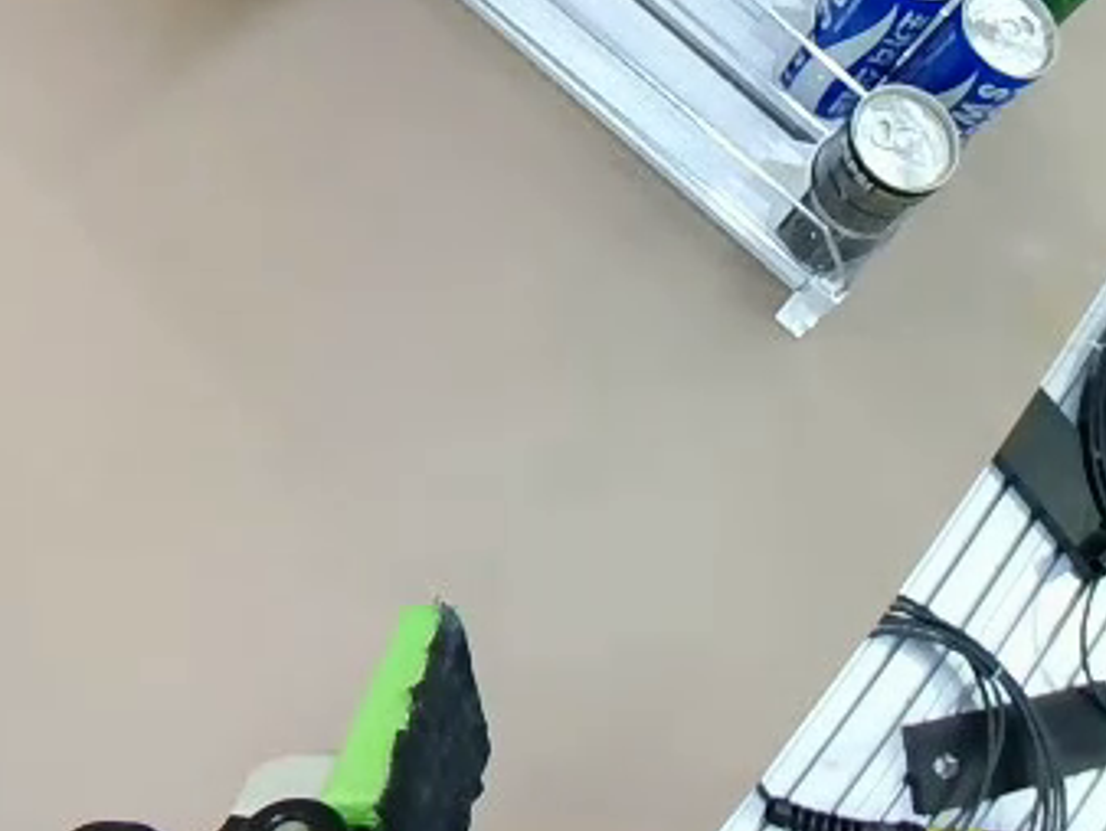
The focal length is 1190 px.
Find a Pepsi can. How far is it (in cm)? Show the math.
Pixel: (993, 44)
Opposite edges: (945, 19), (1023, 90)
Apparent size = sqrt((1023 - 945)**2 + (90 - 19)**2) = 105 px
Physical size ~ 4.9 cm
Depth = focal length * physical size / apparent size = 1190 * 4.9 / 105 = 55.5 cm
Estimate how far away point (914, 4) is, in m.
0.531
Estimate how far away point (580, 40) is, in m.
0.622
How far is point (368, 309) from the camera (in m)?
0.552
